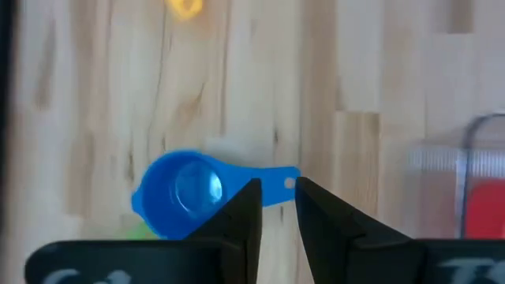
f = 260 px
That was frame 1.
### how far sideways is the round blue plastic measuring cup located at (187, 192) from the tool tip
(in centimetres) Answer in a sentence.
The off-center distance of the round blue plastic measuring cup located at (187, 192) from the gripper centerline is 7.7 cm to the left.

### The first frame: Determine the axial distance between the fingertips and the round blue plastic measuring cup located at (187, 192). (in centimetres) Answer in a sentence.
In the gripper's forward direction, the gap from the tips to the round blue plastic measuring cup located at (187, 192) measures 12.6 cm.

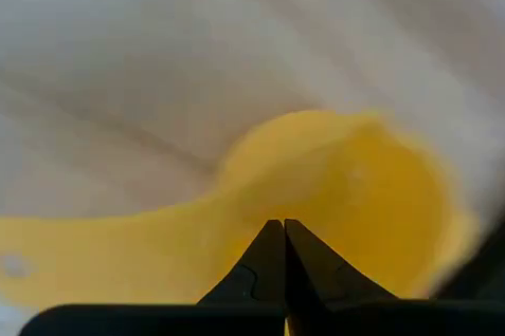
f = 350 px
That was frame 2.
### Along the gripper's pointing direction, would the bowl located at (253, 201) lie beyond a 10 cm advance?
No.

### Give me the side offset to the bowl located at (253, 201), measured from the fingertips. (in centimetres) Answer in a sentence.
To be in line with the bowl located at (253, 201), the fingertips should slide 0.8 cm to the left.

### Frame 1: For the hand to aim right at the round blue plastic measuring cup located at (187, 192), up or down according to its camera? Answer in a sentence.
To aim directly at the round blue plastic measuring cup located at (187, 192), the end effector must shift, in its own camera frame, down.

